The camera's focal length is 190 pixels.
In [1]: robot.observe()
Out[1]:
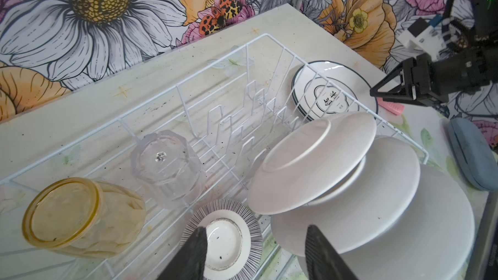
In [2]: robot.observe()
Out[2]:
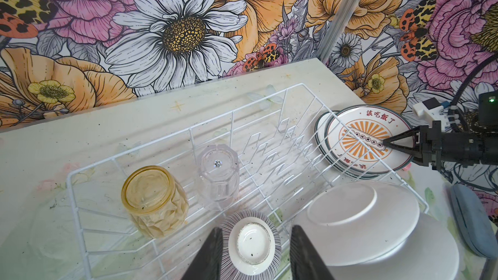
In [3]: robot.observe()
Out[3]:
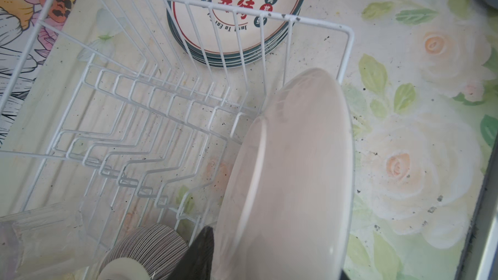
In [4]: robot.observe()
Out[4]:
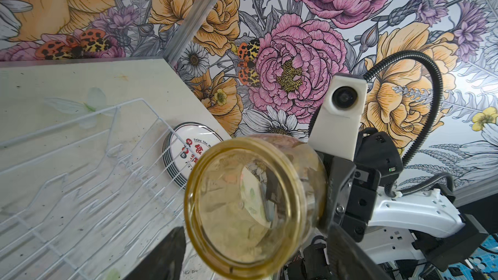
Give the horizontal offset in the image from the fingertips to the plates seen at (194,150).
Left 6.6 in
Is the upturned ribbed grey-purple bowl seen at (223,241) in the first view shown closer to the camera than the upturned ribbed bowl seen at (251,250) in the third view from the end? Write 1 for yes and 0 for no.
1
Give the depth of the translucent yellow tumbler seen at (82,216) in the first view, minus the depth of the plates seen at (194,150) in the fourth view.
-12.8 in
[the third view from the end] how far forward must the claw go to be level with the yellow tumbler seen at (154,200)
4.6 in
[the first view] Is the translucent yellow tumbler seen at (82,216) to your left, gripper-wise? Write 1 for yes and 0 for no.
1
